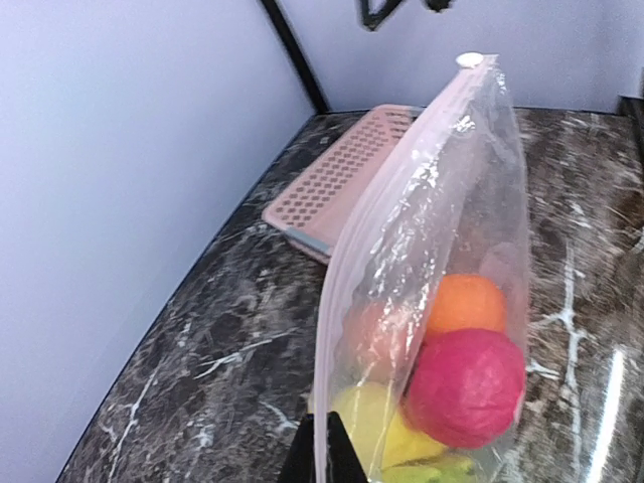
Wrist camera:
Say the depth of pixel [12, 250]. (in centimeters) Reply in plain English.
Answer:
Pixel [12, 250] sits about 38.5 cm away.
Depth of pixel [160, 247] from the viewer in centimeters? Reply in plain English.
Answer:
59.5 cm.
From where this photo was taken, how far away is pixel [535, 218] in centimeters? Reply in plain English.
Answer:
38.6 cm or so.
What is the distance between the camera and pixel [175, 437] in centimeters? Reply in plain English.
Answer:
Its depth is about 39.3 cm.
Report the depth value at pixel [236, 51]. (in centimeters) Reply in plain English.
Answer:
Approximately 65.6 cm.
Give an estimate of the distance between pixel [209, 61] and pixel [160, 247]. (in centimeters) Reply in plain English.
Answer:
About 38.1 cm, straight-line.
